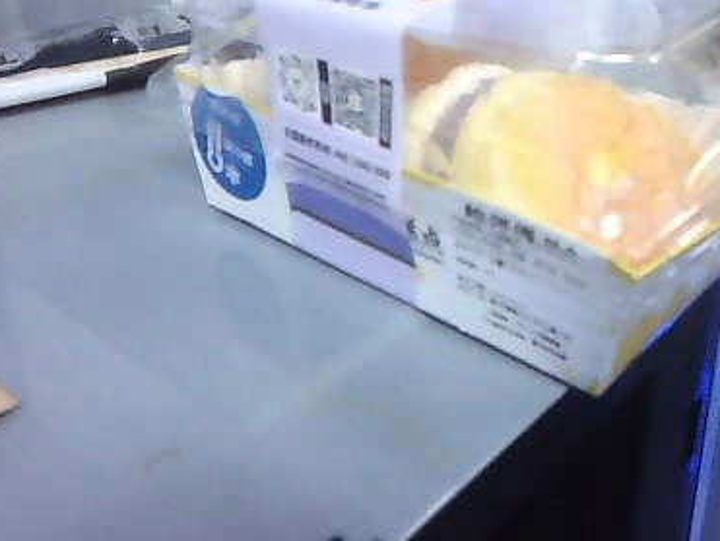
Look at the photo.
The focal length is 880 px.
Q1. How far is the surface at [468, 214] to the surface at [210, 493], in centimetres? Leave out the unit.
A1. 6.6

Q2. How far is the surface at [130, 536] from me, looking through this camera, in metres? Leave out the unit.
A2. 0.147

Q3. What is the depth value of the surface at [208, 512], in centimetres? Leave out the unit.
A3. 15.0

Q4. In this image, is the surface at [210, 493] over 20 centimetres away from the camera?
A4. no

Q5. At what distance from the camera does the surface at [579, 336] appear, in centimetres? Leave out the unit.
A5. 15.8

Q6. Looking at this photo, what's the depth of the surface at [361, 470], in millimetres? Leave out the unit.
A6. 156

